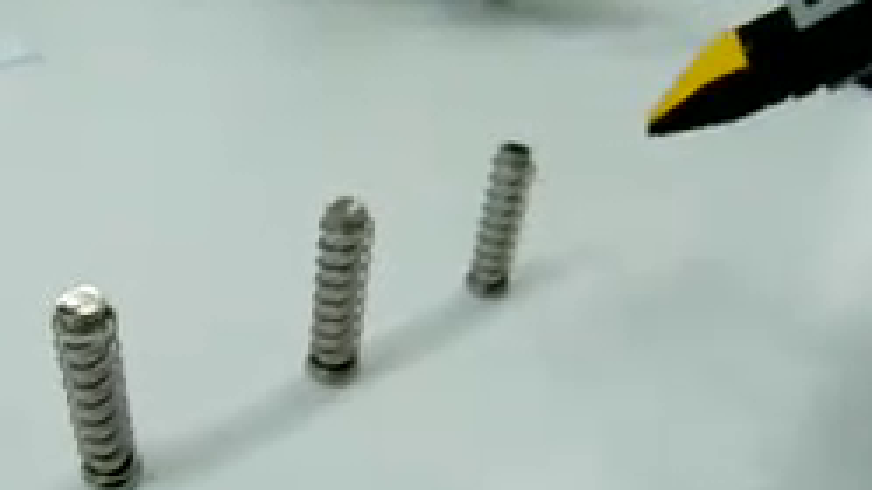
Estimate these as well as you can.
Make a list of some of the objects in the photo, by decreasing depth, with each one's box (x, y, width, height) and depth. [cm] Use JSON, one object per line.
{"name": "silver metal spring", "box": [466, 140, 70, 158], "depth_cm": 25.6}
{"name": "silver metal spring", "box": [305, 196, 70, 189], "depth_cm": 21.4}

